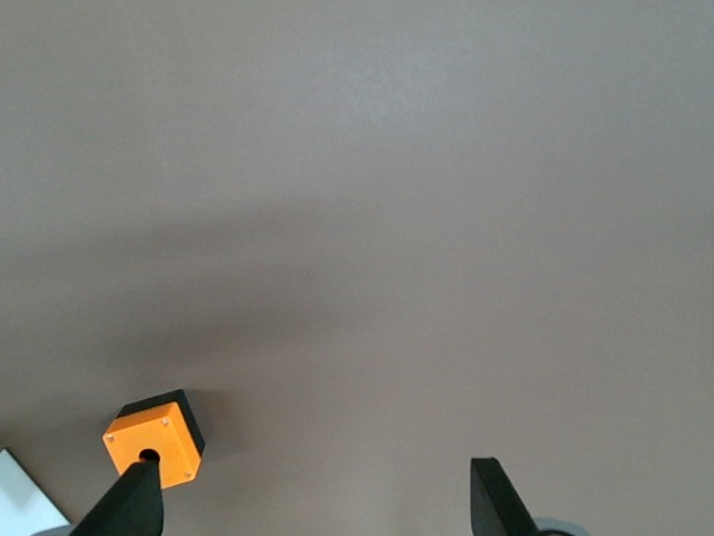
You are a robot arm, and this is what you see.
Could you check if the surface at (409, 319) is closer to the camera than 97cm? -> Yes
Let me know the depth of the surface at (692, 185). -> Approximately 57.3cm
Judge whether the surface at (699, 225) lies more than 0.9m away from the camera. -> No
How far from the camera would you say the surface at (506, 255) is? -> Approximately 57.5cm
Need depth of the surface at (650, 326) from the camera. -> Approximately 61.0cm
